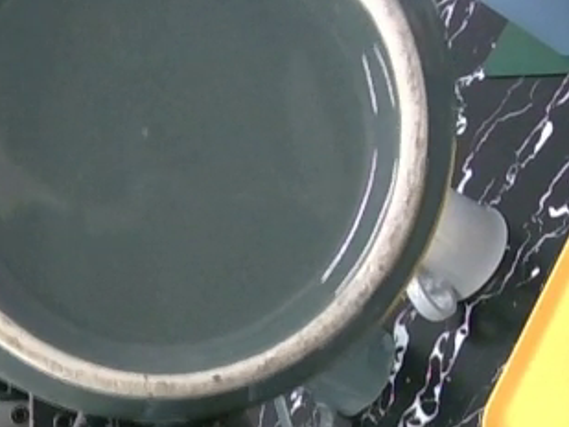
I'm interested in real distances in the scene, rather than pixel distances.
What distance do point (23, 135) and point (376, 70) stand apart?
0.050 meters

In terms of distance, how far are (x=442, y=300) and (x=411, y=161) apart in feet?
1.523

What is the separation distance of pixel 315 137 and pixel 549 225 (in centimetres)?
47.2

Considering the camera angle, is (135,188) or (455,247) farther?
(455,247)

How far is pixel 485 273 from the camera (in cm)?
55.7

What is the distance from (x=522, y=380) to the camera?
18.97 inches

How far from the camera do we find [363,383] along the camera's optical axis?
0.577 m

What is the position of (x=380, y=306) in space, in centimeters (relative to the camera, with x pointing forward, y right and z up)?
(10.7, 1.4, -1.4)

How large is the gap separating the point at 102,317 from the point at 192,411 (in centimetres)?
1.9

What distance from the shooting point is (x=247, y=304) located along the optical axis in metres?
0.104

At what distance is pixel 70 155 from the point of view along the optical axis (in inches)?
3.87

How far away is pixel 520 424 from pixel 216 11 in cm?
42.9

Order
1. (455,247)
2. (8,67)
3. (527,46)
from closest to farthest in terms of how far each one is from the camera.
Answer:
1. (8,67)
2. (455,247)
3. (527,46)

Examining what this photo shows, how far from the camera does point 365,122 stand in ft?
0.348

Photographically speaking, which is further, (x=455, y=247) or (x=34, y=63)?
(x=455, y=247)

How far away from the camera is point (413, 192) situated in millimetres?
105

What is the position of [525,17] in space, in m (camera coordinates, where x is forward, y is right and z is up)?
(0.584, 0.177, 0.144)

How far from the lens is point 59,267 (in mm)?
99

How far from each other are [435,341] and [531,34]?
253 millimetres

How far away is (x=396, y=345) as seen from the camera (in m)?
0.599

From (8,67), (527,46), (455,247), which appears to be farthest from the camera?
(527,46)

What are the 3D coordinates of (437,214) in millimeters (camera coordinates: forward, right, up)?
(108, 21, 0)

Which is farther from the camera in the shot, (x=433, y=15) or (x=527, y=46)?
(x=527, y=46)
